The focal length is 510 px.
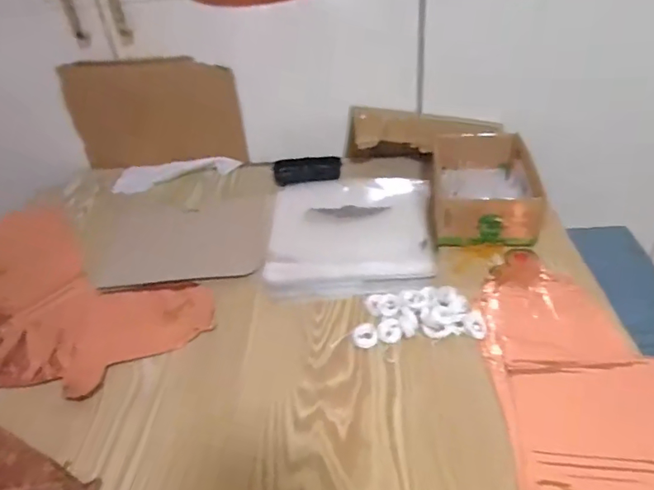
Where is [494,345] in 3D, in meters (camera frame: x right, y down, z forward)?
(0.172, 0.103, 0.522)

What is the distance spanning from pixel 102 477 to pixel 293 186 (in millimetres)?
481

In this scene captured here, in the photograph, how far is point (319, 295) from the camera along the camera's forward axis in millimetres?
608

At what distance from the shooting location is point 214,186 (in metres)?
0.83

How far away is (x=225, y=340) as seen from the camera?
1.857 ft

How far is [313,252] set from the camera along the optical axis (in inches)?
25.72

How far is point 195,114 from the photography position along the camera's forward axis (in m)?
0.85

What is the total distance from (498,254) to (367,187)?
23.9 cm

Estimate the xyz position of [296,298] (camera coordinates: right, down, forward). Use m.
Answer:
(-0.036, 0.063, 0.603)

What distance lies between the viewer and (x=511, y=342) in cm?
52.1

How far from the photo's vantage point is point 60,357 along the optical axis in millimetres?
563

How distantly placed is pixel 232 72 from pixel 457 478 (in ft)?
2.21

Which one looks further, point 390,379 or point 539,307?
point 539,307

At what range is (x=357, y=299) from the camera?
0.60 metres

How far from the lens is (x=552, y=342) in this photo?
51.4 centimetres

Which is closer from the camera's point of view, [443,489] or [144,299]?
[443,489]

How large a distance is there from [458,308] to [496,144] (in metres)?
0.32

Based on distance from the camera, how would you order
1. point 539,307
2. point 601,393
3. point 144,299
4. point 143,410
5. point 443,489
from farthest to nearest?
point 144,299 > point 539,307 > point 143,410 > point 601,393 > point 443,489

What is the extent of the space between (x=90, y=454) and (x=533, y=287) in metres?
0.49

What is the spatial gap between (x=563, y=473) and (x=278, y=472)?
0.768 feet

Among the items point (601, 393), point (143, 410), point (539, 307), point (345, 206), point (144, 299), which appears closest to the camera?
point (601, 393)

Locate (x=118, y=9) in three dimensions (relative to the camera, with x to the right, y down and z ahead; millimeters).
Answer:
(-306, -346, 745)

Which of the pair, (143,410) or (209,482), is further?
(143,410)
